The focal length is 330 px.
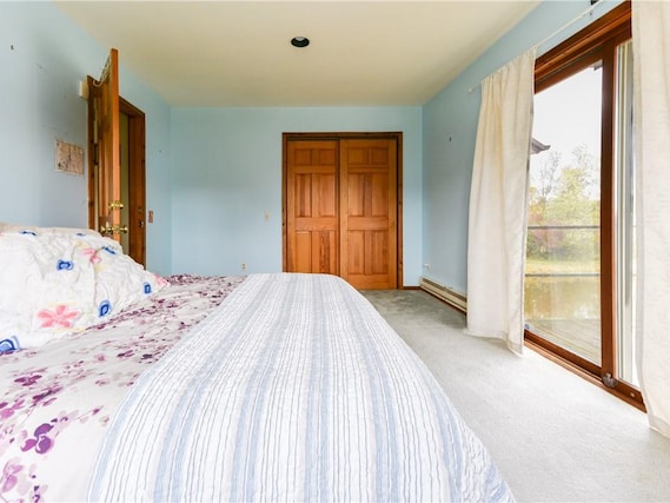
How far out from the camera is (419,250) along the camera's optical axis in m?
4.63

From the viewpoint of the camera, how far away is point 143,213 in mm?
3597

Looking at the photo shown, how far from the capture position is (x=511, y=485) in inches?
47.8

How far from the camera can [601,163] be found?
1998 mm

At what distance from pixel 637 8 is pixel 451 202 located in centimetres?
228

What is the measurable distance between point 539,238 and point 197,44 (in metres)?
3.14

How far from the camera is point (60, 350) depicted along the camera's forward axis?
858 millimetres

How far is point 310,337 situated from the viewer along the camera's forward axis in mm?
934

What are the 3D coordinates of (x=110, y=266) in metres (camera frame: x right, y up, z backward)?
(-0.90, -0.06, -1.30)

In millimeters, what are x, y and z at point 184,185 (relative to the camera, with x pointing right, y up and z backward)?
(-2014, 880, -4348)

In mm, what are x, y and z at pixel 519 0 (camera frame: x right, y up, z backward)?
(1259, 1715, -2326)

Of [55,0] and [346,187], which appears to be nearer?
[55,0]

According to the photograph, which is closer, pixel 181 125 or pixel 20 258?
pixel 20 258

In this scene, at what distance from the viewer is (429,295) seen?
4.25m

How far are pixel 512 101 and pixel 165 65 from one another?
3.05m

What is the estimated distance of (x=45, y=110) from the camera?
2093 millimetres

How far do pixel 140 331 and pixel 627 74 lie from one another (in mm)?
2619

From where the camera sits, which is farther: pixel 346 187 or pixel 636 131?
pixel 346 187

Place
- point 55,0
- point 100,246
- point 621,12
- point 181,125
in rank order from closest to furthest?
point 100,246 < point 621,12 < point 55,0 < point 181,125

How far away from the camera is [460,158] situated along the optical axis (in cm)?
353

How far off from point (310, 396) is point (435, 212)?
3.85 meters

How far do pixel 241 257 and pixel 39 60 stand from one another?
2803mm

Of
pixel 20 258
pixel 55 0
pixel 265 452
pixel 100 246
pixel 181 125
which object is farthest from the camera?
pixel 181 125
